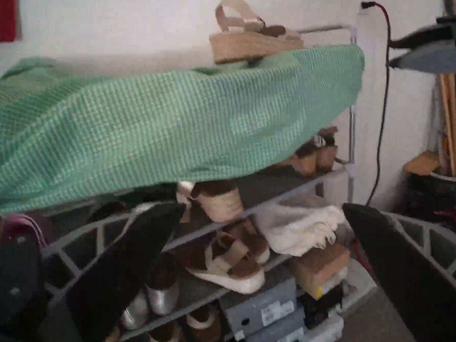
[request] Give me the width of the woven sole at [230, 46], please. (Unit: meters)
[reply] 0.050 meters
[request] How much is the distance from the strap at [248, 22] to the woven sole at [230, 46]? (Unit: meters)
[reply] 0.060 meters
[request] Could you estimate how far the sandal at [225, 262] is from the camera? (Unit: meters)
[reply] 0.500 meters
